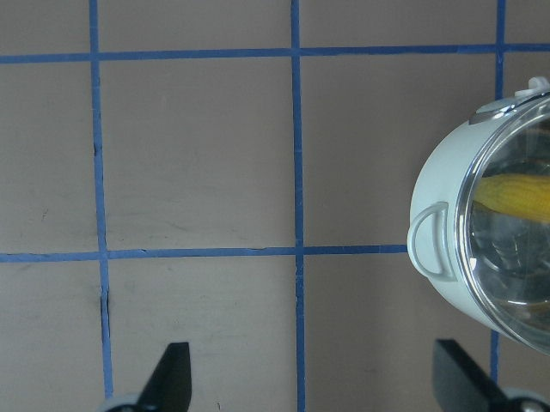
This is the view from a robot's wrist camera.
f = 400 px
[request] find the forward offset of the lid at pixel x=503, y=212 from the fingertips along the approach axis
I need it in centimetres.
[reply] 24.7
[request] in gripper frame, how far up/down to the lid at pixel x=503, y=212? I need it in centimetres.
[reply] up: 2.7
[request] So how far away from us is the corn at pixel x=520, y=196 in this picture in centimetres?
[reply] 38.8
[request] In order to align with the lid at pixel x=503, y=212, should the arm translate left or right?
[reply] right
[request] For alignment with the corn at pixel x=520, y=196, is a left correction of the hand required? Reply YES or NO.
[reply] NO
